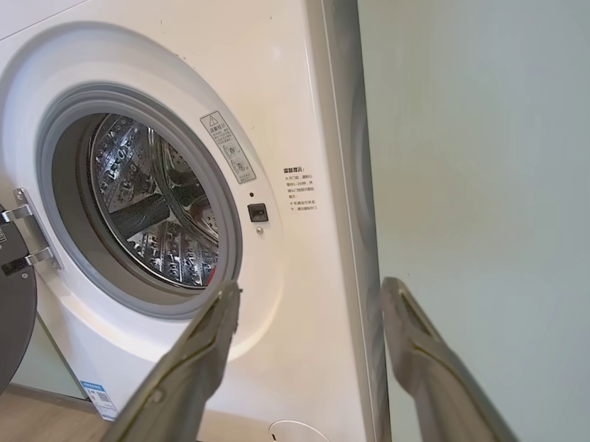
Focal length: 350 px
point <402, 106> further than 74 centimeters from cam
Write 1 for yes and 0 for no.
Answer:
0
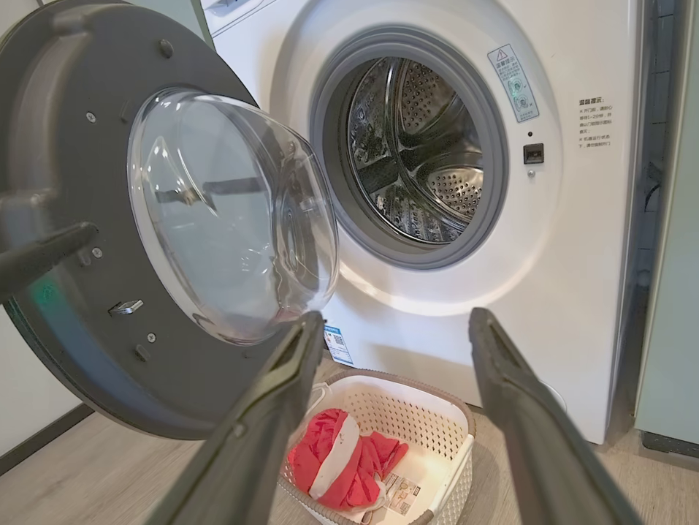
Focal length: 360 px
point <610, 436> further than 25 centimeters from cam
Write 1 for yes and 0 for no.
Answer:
1
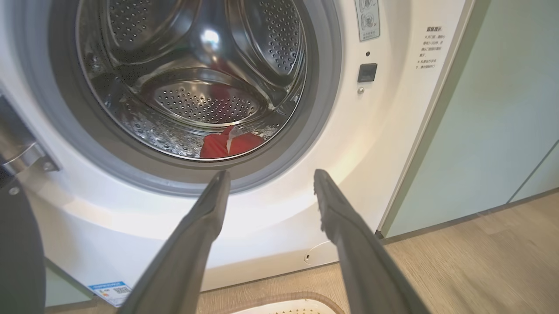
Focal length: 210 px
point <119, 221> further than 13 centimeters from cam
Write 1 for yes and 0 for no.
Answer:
1
